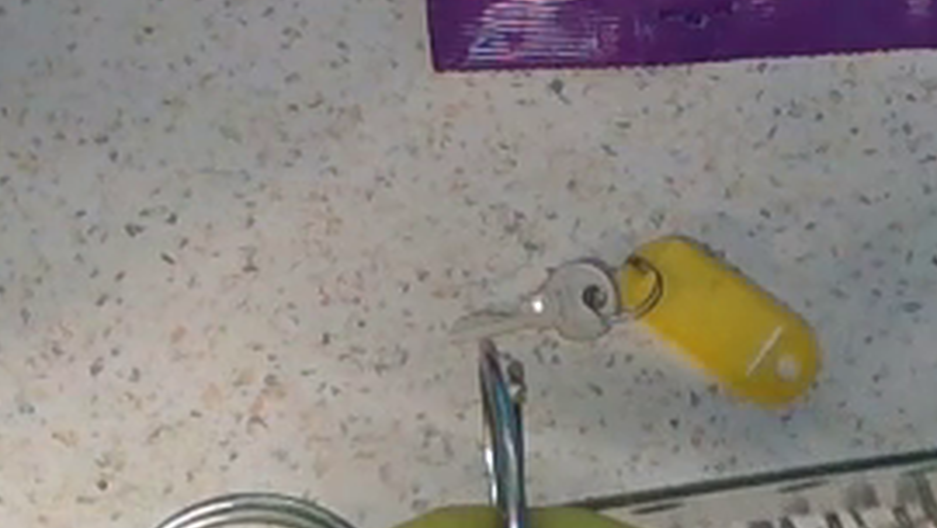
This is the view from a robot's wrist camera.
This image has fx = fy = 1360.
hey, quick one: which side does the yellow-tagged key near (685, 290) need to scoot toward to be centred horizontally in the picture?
left
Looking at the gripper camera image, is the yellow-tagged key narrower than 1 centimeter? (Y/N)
N
